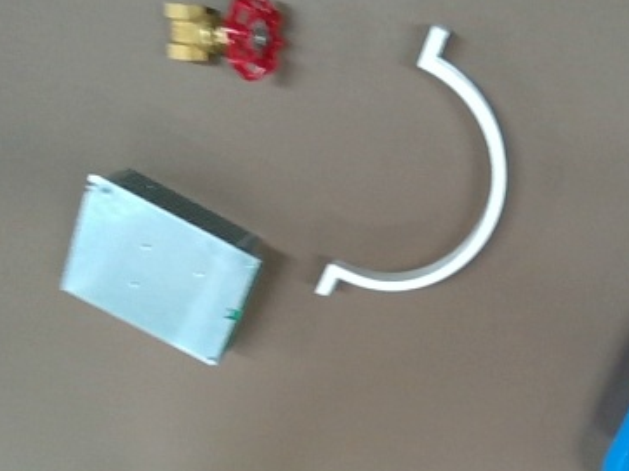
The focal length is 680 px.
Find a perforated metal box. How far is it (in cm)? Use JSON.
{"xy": [160, 261], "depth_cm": 48.5}
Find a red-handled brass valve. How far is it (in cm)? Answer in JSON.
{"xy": [245, 35], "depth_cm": 41.0}
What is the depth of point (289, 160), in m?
0.481
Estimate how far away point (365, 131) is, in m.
0.465
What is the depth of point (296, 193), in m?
0.490
